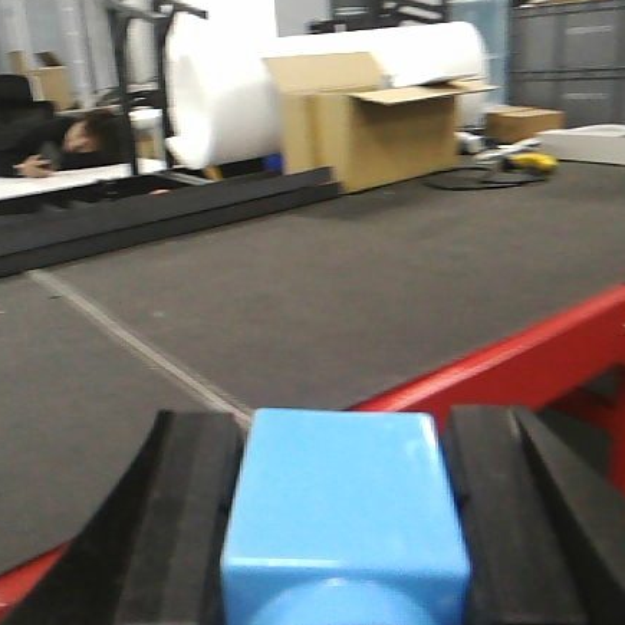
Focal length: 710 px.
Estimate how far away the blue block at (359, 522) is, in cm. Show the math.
Real size ~ 2.9 cm
Opposite edges: (229, 522), (460, 522)
Apparent size = 460 - 229 = 231 px
Depth = focal length * real size / apparent size = 710 * 2.9 / 231 = 8.9 cm
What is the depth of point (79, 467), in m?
0.702
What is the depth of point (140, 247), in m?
1.442
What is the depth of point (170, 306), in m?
1.103
